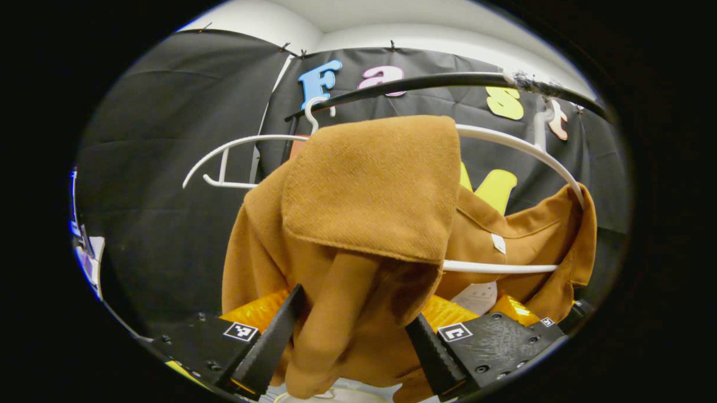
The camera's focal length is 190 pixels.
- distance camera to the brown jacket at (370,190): 71 mm
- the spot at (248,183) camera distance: 788 mm
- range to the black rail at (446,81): 125 mm
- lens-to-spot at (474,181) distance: 541 mm
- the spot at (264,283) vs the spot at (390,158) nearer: the spot at (390,158)
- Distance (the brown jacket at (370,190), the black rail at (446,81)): 156 mm
